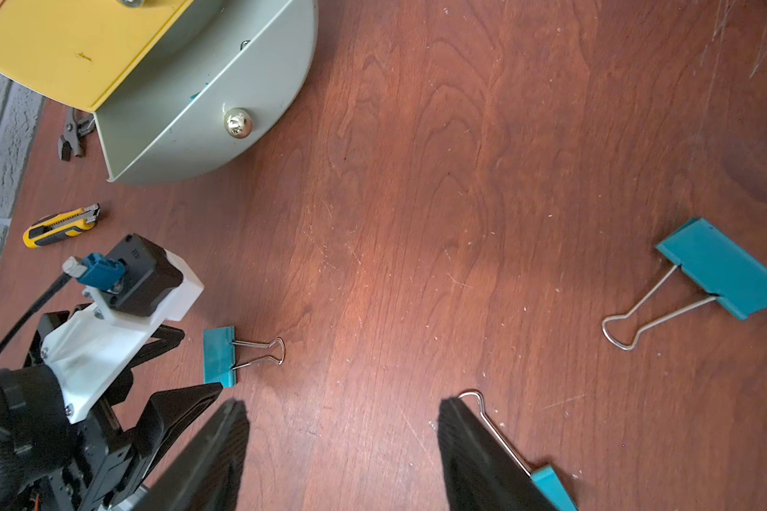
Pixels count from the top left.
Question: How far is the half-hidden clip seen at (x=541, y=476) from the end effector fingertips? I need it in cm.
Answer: 18.1

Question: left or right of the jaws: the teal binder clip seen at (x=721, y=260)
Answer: right

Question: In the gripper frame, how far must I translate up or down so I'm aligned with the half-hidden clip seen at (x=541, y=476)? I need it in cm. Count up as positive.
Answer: -12.4

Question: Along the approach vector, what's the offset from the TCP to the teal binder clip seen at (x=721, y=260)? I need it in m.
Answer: 0.095

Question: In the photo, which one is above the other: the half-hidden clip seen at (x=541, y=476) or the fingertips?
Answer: the fingertips

